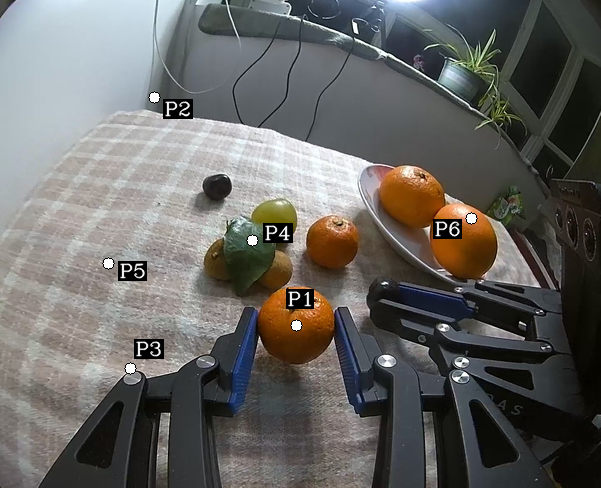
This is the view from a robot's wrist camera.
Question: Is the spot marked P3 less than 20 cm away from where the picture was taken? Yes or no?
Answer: yes

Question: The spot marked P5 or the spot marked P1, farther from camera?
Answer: spot marked P5

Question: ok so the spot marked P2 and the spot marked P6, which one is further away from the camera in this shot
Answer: spot marked P2

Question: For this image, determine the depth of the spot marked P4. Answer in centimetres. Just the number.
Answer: 15

